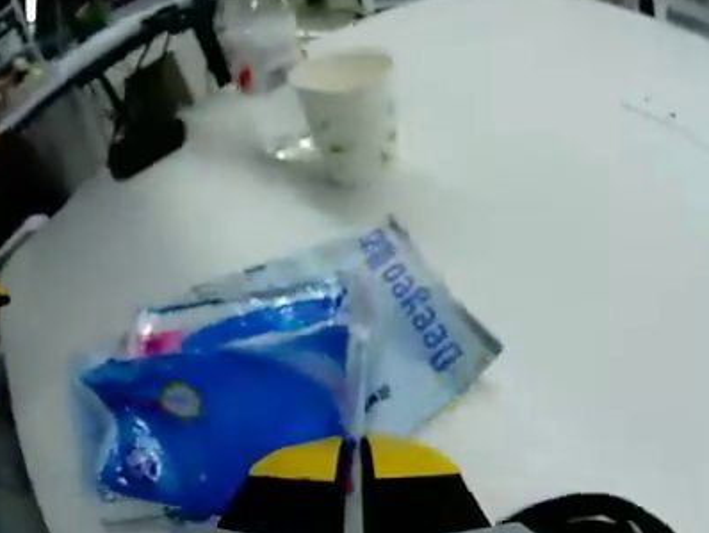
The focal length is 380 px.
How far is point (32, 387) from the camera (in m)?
0.203
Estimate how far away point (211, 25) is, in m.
0.487
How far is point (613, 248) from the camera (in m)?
0.178
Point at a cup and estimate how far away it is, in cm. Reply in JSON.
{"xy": [342, 90], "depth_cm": 18.9}
